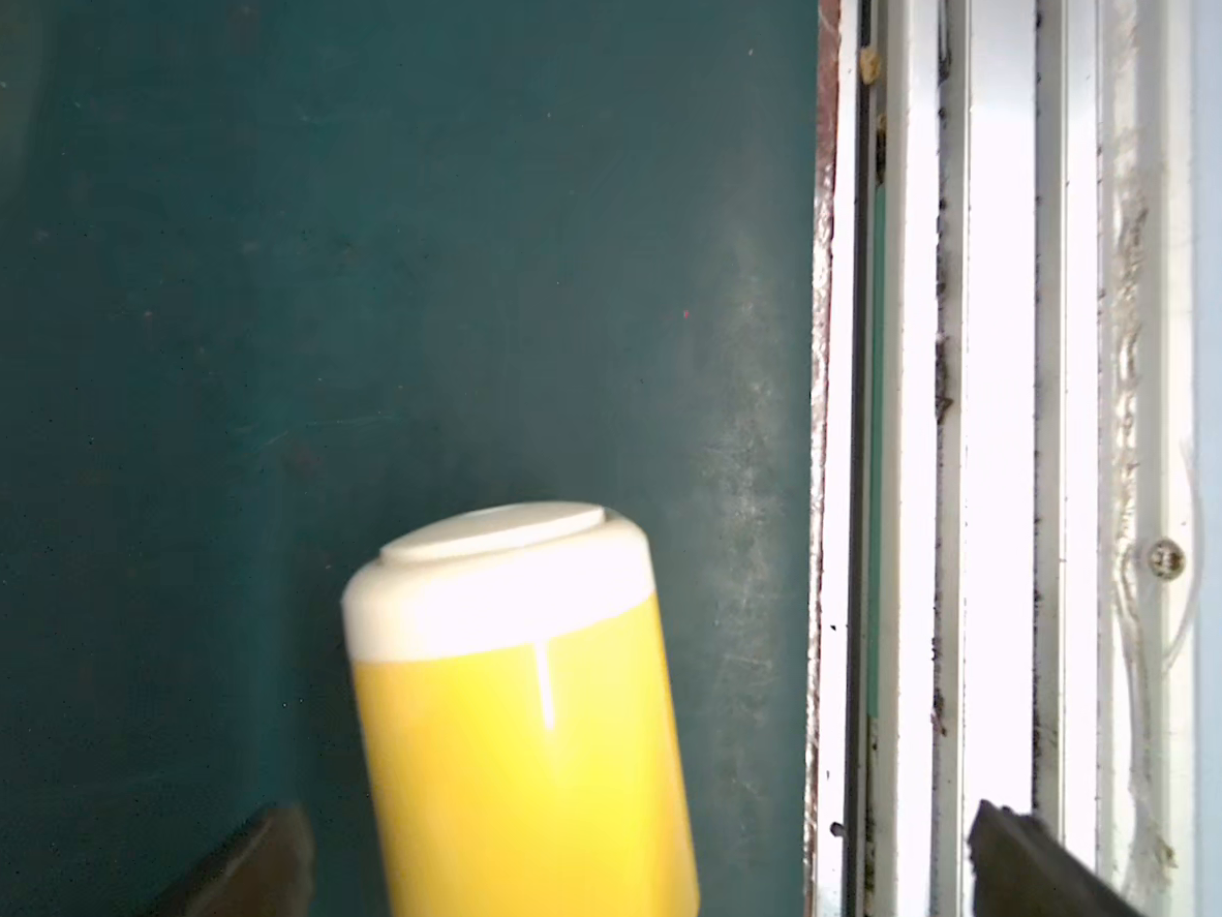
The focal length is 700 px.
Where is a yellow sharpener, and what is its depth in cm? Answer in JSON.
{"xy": [524, 770], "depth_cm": 9.2}
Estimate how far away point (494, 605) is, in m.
0.090
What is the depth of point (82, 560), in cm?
15.9
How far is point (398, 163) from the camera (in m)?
0.172
